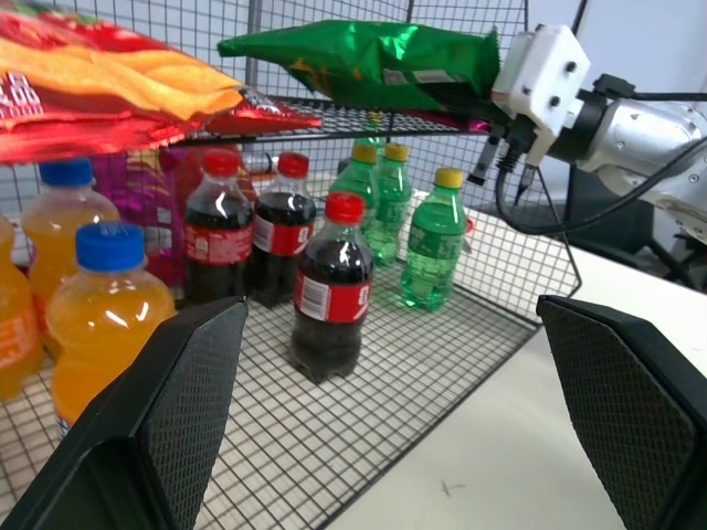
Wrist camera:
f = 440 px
**Which sits further from the lens, pixel (x=426, y=208) or pixel (x=394, y=71)? Reply in plain English.**
That's pixel (x=426, y=208).

**Depth to pixel (x=8, y=396), please. Reply in plain English.**
That's 282mm.

**What depth would a depth sensor at the camera report for pixel (x=422, y=51)? Reply in plain English.**
The depth is 274mm.

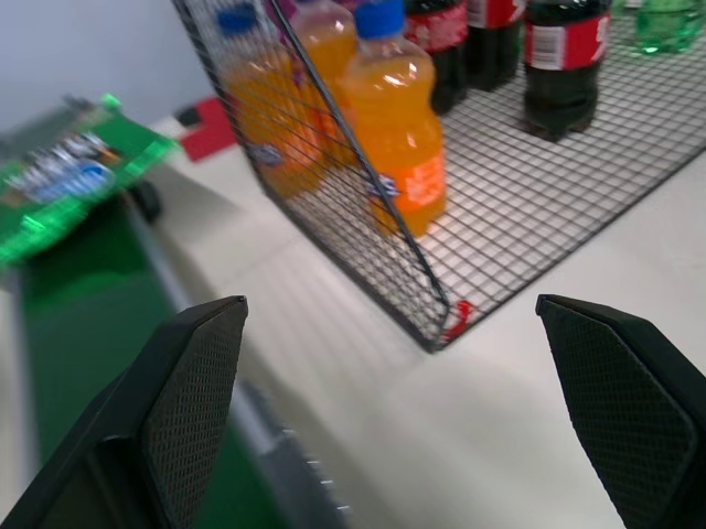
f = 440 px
**Which sits further from the lens, pixel (x=694, y=371) or pixel (x=663, y=83)? Reply in plain English.**
That's pixel (x=663, y=83).

**Depth to pixel (x=275, y=387), please. Reply in plain English.**
That's 265mm.

**What depth would a depth sensor at the camera report for pixel (x=472, y=476)? Reply in plain English.**
The depth is 204mm.

